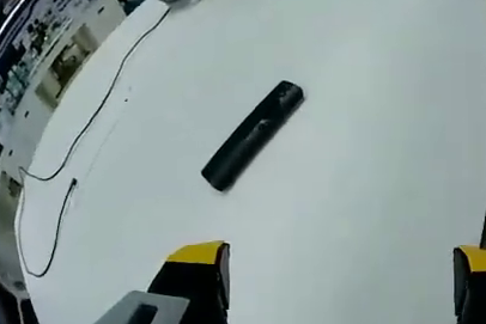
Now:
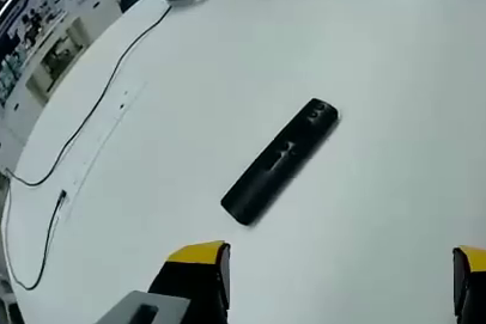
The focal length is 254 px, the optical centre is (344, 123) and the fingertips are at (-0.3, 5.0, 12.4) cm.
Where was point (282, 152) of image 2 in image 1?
[254, 126]
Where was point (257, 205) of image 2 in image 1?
[232, 172]
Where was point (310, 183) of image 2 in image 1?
[280, 161]
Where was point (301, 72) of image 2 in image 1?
[278, 59]
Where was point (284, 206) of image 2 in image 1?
[257, 175]
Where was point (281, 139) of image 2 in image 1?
[255, 116]
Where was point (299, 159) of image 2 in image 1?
[268, 131]
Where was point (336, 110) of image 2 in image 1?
[302, 90]
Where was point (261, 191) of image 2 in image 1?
[236, 162]
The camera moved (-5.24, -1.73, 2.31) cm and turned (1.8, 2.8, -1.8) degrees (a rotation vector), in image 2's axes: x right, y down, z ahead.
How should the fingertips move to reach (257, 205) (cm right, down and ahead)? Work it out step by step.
In image 1: (232, 172)
Lens distortion: too large to triangulate
Estimated depth ≈ 21.2 cm
Right of the camera ≈ -7.9 cm
Down from the camera ≈ 7.4 cm
Offset = (right, down, depth) − fingertips = (-7.9, 7.4, 21.2) − (-0.3, 5.0, 12.4) = (-7.6, 2.4, 8.8) cm
If I closed now, would that point be between the fingertips? no
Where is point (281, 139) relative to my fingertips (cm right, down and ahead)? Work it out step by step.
In image 1: (255, 116)
Lens distortion: too large to triangulate
Estimated depth ≈ 24.7 cm
Right of the camera ≈ -6.3 cm
Down from the camera ≈ 1.6 cm
Offset = (right, down, depth) − fingertips = (-6.3, 1.6, 24.7) − (-0.3, 5.0, 12.4) = (-6.0, -3.4, 12.3) cm
If I closed now, would that point be between the fingertips? no
